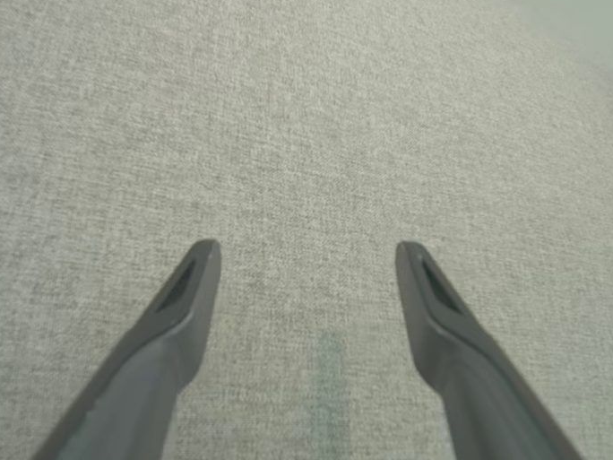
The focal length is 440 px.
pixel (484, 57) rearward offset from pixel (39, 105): 12 cm.
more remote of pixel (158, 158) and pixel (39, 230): Pixel (158, 158).
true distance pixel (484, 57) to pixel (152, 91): 19 cm.
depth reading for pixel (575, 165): 22 cm.
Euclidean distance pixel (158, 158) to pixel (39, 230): 4 cm.
